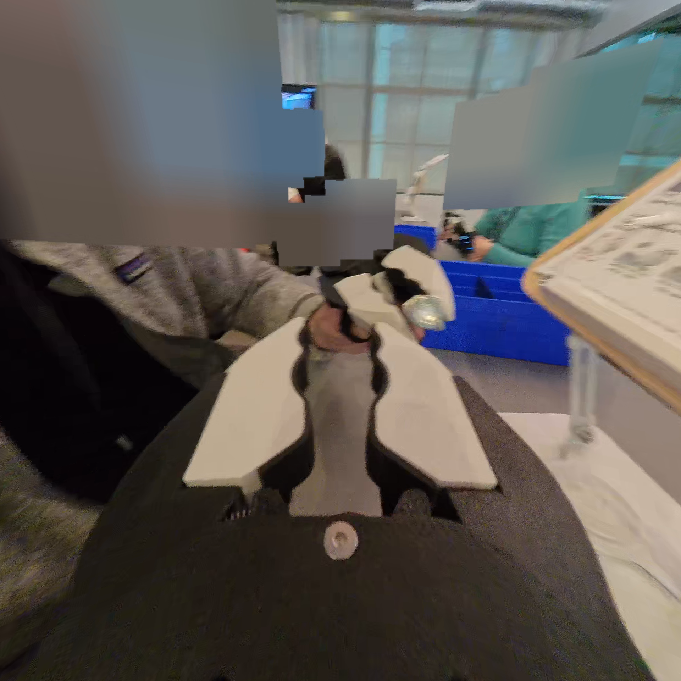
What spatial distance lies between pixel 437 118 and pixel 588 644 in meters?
5.560

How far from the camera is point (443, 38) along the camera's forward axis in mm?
3817

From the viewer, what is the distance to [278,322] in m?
0.391

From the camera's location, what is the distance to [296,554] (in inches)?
1.91

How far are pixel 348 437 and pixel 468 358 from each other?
26.0 centimetres

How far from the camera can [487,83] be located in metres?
4.032

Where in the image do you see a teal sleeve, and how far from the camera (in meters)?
[512,256], 1.098 meters

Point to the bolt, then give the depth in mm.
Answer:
[424, 313], 147 mm

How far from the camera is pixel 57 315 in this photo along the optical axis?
0.219m

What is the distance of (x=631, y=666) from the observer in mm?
41

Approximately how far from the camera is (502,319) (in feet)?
1.392

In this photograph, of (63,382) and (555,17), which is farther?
(555,17)

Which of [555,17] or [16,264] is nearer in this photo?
[16,264]

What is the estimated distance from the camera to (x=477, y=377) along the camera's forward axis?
0.420 meters

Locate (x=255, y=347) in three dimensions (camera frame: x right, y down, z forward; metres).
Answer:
(-0.032, 0.003, 0.106)

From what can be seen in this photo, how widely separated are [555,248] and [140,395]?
44.8cm

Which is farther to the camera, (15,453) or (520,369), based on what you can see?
(520,369)

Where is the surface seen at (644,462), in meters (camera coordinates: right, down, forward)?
(0.321, 0.129, 0.301)

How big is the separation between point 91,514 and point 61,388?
0.329 feet
